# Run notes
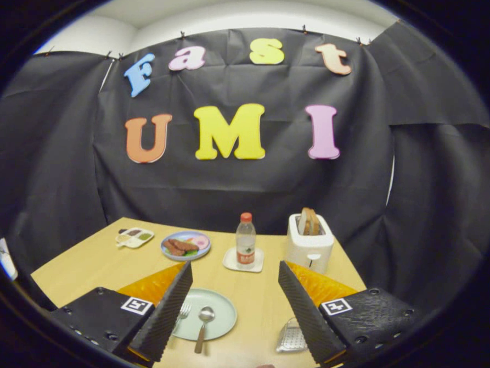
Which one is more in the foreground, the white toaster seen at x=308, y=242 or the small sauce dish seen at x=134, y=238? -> the white toaster
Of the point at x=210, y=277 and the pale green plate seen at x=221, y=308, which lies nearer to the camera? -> the pale green plate seen at x=221, y=308
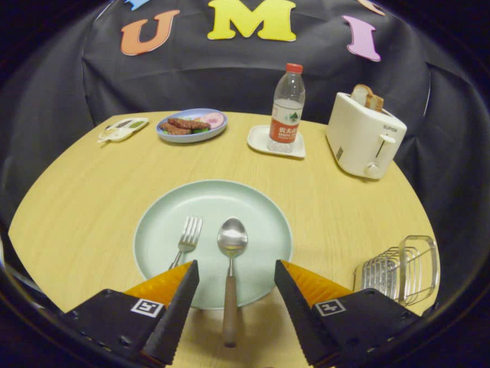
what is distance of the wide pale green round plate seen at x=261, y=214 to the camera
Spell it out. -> ten inches
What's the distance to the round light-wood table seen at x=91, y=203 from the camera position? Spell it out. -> ten inches
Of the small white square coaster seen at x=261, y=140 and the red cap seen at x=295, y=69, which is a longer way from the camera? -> the small white square coaster
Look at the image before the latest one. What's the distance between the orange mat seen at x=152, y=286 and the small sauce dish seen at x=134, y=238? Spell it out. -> twenty-eight inches
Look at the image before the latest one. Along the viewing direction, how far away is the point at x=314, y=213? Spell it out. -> twenty inches
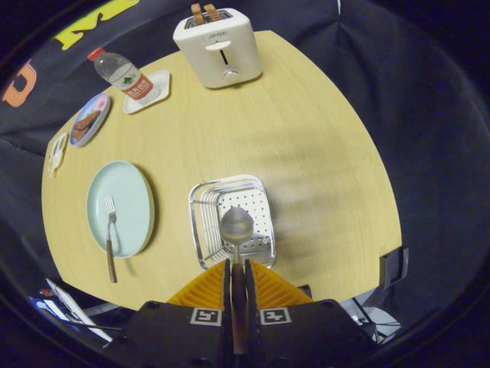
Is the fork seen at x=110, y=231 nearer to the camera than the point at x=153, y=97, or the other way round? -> the fork seen at x=110, y=231
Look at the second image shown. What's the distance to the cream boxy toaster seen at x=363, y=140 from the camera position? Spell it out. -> eleven inches
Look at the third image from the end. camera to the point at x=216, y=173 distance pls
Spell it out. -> thirty-four inches
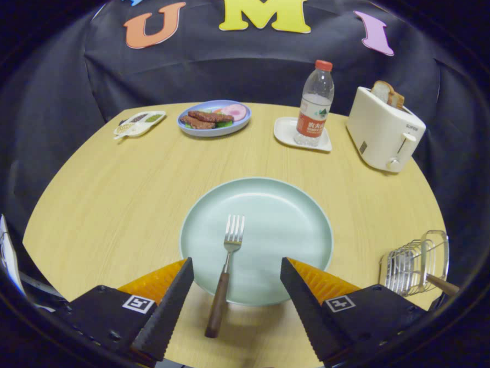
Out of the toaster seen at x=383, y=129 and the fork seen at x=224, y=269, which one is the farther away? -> the toaster
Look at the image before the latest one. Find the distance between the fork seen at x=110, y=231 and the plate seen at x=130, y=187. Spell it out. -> five inches
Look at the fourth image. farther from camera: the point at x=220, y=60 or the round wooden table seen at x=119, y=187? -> the point at x=220, y=60
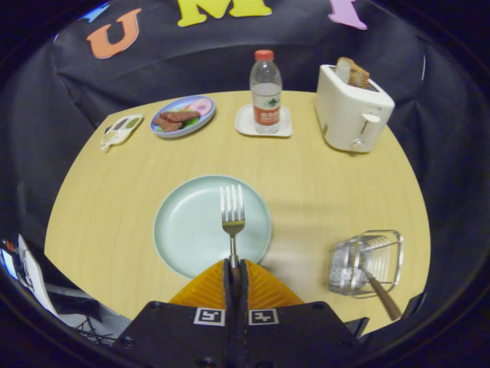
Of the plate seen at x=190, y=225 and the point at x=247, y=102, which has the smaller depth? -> the plate seen at x=190, y=225
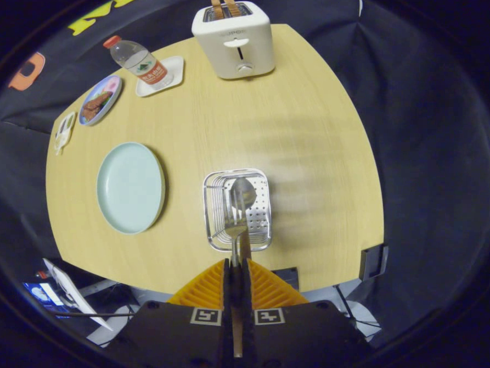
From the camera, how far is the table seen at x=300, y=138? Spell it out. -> twelve inches
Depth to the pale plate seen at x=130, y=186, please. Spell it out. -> thirteen inches
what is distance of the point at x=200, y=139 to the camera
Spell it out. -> thirteen inches
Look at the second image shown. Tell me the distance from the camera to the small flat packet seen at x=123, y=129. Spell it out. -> seventeen inches
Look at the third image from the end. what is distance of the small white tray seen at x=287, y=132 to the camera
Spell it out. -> seventeen inches
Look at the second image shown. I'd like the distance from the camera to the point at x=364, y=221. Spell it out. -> ten inches
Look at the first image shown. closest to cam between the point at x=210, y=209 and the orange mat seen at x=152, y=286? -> the orange mat seen at x=152, y=286
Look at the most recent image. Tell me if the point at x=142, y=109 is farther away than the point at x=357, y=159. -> yes
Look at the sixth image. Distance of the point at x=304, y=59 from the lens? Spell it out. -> twelve inches
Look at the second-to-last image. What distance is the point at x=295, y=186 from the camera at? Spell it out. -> thirteen inches
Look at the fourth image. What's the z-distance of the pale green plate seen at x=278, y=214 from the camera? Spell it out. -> ten inches
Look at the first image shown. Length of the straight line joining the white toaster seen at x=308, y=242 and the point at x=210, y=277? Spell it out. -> thirteen inches
